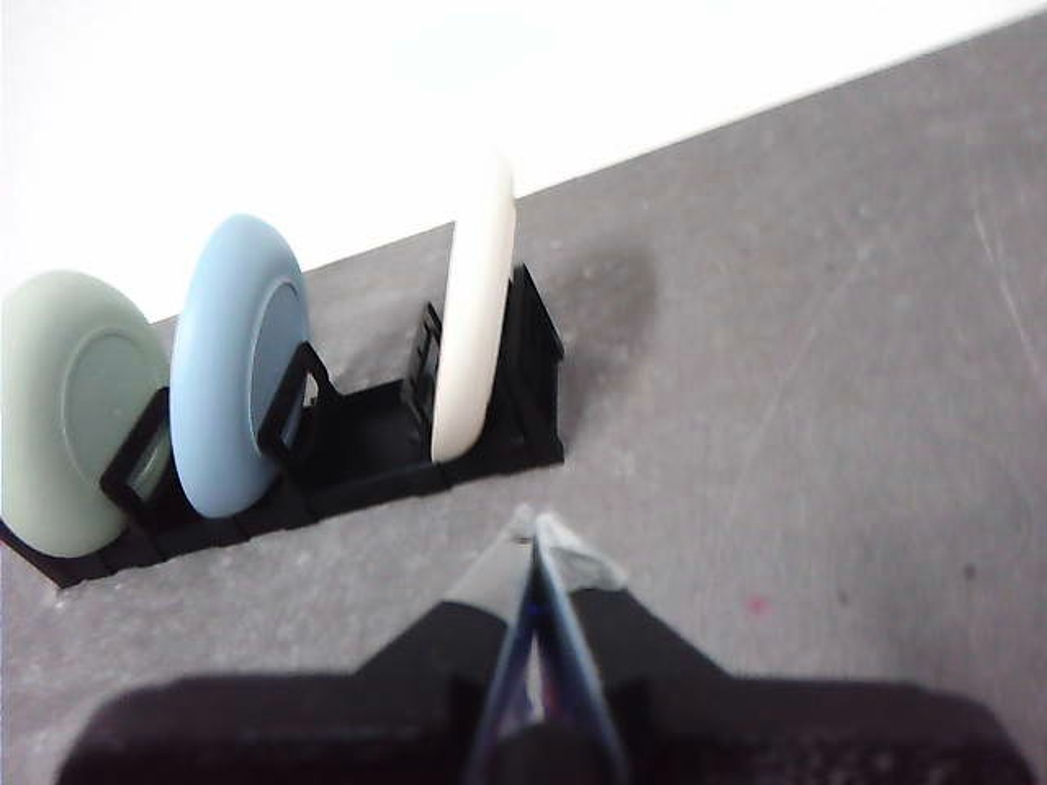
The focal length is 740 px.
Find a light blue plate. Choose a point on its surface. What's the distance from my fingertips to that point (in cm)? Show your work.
Where the fingertips would meet: at (535, 532), depth ≈ 13.4 cm
Light blue plate: at (246, 319), depth ≈ 42.2 cm
Forward = object depth - fingertip depth = 42.2 - 13.4 = 28.8 cm
Right of the fingertips ≈ -16.5 cm
Down from the fingertips ≈ -6.6 cm
Total distance = √(forward² + right² + down²) = √(28.8² + (-16.5)² + (-6.6)²) = 33.8 cm
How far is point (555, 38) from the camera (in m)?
0.684
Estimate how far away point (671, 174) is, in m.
0.679
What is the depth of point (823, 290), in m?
0.483
